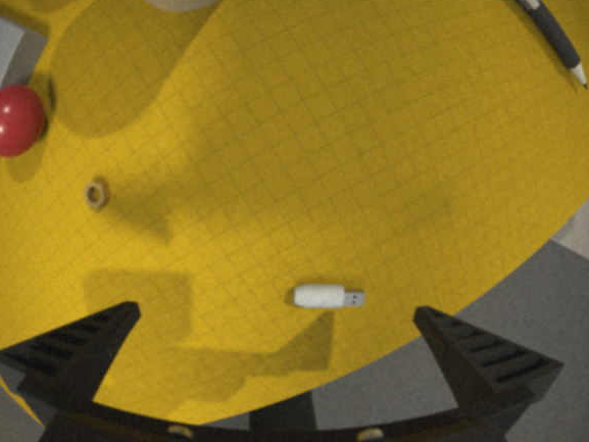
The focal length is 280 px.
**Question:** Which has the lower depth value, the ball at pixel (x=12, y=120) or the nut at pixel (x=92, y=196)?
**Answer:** The ball

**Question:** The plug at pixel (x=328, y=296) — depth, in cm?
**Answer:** 13.4 centimetres

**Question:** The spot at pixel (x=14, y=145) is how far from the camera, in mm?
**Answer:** 81 millimetres

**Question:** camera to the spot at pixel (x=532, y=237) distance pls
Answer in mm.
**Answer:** 152 millimetres

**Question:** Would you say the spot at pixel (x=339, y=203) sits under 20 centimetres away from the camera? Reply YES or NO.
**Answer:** YES

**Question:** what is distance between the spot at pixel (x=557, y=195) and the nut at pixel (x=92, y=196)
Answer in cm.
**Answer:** 31.0 centimetres

